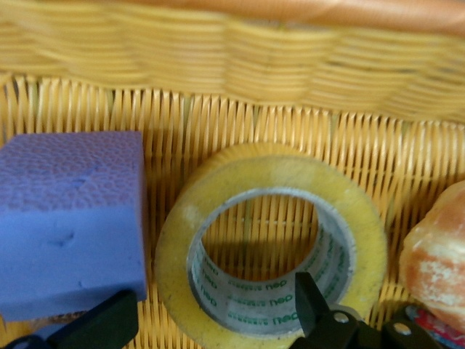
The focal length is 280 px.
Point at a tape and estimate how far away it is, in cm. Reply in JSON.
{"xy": [227, 312], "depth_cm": 15.5}
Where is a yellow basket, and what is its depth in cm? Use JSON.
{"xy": [360, 90], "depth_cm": 13.9}
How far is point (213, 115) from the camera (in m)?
0.160
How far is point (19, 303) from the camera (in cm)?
11.1
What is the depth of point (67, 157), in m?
0.118
